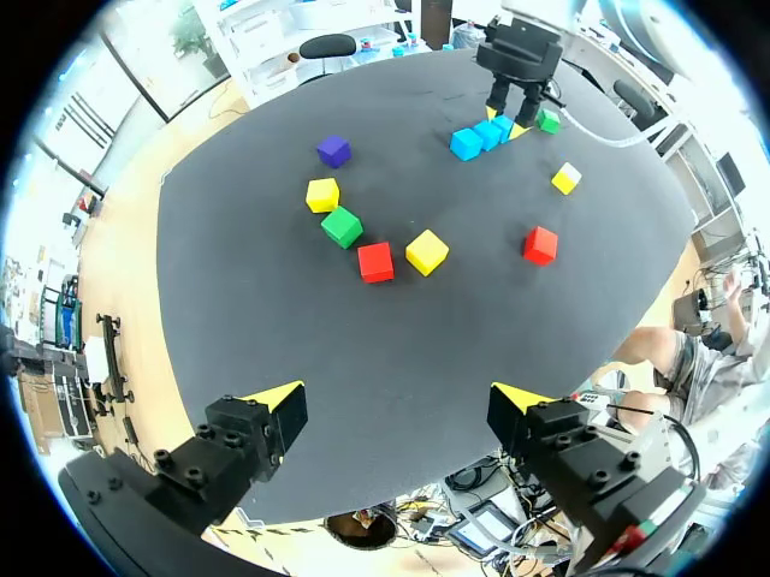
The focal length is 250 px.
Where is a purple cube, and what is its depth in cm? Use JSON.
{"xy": [335, 149], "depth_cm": 27.6}
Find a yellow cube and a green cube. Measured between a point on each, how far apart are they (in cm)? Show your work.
Yellow cube: pixel (426, 251), depth ≈ 24.0 cm
Green cube: pixel (341, 225), depth ≈ 25.0 cm
Difference in the image plane ≈ 9.1 cm
Depth difference = 25.0 − 24.0 = 1.0 cm
Straight-line distance = √(difference in the image plane² + depth difference²) = √(9.1² + 1.0²) = 9.2 cm
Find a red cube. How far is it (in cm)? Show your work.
Location: (375, 261)
Edge pixels: (360, 265), (391, 260)
Size in the image = √((391 − 360)² + (265 − 260)²) = 31 px
Actual size ≈ 3.0 cm
Distance from the camera = focal length × actual size ÷ size in the image = 250 × 3.0 ÷ 31 = 24.2 cm
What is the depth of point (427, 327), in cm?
25.4
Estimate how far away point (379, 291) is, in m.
0.26
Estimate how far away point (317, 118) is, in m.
0.33
